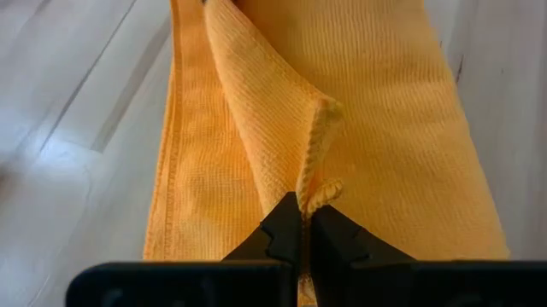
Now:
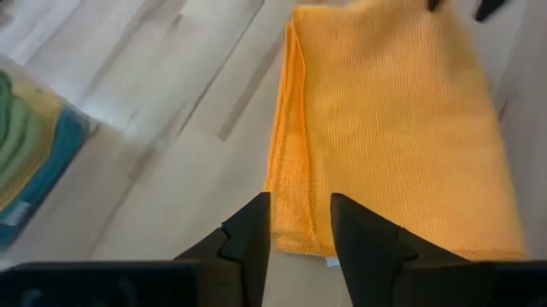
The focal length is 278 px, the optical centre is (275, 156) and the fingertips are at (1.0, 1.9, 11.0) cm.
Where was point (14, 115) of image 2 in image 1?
out of view
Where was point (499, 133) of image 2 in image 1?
[459, 99]
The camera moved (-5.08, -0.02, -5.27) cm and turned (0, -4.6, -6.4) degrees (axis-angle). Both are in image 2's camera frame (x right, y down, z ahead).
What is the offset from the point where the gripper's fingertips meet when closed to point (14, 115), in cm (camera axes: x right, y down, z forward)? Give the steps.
Same point in image 1: out of view, so can't triangulate
Depth ≈ 20.4 cm
Right of the camera ≈ -19.5 cm
Down from the camera ≈ -3.1 cm
From the fingertips = (right, down, depth) - fingertips = (-19.5, -3.1, 20.4) - (1.0, 1.9, 11.0) = (-20.5, -5.0, 9.4) cm
Between the fingers? no
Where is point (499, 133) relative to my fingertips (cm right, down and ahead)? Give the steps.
Same point in image 1: (459, 99)
Lens distortion: too large to triangulate
Depth ≈ 18.6 cm
Right of the camera ≈ 15.2 cm
Down from the camera ≈ -1.6 cm
From the fingertips = (right, down, depth) - fingertips = (15.2, -1.6, 18.6) - (1.0, 1.9, 11.0) = (14.2, -3.5, 7.6) cm
Between the fingers? no
